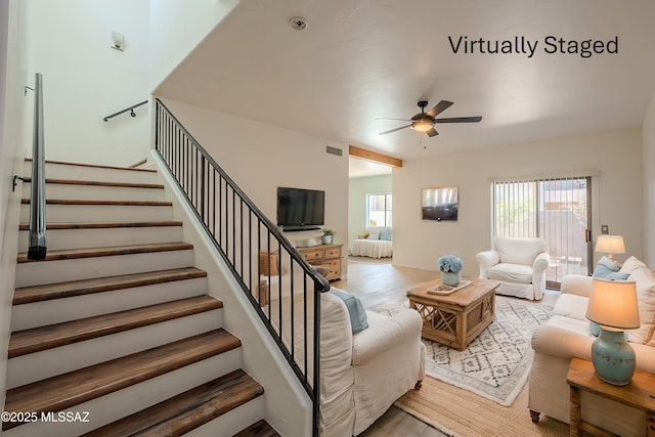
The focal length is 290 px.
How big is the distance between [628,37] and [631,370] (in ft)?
8.27

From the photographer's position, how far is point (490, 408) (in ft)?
6.71

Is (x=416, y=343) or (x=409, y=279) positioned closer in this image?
(x=416, y=343)

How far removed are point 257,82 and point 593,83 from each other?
12.0ft

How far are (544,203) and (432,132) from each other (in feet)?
11.0

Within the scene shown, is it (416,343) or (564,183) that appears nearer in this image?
(416,343)

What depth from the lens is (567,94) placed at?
3377 mm

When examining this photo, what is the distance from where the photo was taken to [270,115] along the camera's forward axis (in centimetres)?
425

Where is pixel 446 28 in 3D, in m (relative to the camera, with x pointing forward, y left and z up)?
(2.22, -0.92, 1.48)

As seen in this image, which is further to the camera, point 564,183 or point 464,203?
point 464,203

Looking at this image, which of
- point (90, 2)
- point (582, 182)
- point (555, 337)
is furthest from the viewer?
point (582, 182)

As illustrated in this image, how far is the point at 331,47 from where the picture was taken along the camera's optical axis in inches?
98.3

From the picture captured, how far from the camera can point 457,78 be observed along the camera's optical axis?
2.99m

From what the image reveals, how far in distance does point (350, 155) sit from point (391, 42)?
375 centimetres

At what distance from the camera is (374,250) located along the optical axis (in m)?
8.91

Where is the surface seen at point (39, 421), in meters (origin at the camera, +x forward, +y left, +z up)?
(1.20, 1.21, -0.85)

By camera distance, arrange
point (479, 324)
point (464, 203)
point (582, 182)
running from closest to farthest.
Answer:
point (479, 324), point (582, 182), point (464, 203)

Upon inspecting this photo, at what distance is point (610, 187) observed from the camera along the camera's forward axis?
15.7 feet

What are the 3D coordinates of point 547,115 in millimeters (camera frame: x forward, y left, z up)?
(4055, -3102, 1461)

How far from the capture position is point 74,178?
3.00m

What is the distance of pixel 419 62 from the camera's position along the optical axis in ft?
8.90

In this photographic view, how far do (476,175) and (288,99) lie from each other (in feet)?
14.9

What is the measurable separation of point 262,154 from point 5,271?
3687 millimetres
